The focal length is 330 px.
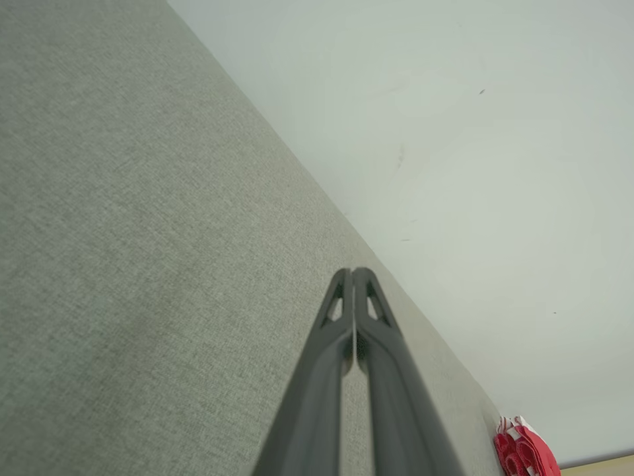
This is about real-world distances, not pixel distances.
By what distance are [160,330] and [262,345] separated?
5.6 cm

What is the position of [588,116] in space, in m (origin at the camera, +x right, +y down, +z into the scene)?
(0.397, -0.178, 0.427)

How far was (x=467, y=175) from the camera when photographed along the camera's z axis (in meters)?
0.502

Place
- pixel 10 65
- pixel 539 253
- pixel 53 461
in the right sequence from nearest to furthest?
pixel 53 461
pixel 10 65
pixel 539 253

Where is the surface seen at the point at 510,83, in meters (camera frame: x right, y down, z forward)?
(0.277, -0.221, 0.429)

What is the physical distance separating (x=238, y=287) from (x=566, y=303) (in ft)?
2.223

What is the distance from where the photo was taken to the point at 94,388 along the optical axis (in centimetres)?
12.6

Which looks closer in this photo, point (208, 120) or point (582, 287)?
point (208, 120)

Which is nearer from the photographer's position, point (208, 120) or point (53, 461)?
point (53, 461)

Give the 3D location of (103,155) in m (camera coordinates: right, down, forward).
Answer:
(-0.107, -0.042, 0.170)

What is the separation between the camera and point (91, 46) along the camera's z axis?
201mm

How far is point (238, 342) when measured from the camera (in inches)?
7.04

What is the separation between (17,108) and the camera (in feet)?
0.489

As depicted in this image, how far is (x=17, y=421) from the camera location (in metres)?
0.108

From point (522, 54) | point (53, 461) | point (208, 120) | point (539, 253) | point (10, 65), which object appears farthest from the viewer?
point (539, 253)

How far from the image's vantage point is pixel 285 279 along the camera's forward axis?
0.748ft

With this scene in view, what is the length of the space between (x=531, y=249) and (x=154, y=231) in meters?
0.603

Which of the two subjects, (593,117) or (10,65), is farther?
(593,117)

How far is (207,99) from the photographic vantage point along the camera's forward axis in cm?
26.8

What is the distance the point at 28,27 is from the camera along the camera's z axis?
17.2 cm

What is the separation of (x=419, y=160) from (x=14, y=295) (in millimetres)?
491

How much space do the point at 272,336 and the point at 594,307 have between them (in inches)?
27.46

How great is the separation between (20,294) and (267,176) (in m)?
0.183
